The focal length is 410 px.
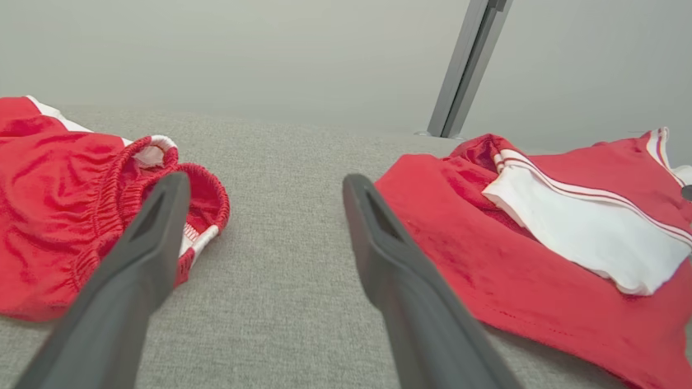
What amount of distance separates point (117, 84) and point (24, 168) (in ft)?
1.729

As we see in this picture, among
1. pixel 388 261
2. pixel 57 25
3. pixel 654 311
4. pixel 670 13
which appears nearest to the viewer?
pixel 388 261

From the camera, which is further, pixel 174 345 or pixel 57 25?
pixel 57 25

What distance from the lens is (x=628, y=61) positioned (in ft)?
2.436

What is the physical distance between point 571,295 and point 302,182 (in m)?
0.191

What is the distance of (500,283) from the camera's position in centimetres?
25.8

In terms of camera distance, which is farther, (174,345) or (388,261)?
(174,345)

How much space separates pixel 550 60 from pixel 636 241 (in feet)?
1.674

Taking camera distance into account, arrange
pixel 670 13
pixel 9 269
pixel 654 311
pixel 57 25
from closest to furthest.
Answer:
pixel 9 269 → pixel 654 311 → pixel 57 25 → pixel 670 13

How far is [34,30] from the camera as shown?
602 millimetres

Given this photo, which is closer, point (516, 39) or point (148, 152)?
point (148, 152)

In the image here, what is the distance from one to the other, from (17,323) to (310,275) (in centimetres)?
16.0

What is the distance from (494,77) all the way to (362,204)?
2.381 feet

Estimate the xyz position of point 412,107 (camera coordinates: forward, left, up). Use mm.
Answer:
(757, -118, 158)

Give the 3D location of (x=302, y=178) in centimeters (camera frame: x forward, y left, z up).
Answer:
(33.9, 3.7, 1.3)

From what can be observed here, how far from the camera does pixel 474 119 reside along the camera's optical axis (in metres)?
0.787

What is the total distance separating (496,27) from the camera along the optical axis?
0.689 m

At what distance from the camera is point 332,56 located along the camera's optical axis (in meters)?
0.685

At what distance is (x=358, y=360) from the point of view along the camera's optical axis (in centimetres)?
21.5

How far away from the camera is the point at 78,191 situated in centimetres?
23.1

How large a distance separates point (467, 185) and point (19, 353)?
0.301 metres

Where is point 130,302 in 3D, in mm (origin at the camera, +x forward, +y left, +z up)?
(68, 38, -19)

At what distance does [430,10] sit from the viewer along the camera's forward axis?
0.659 meters
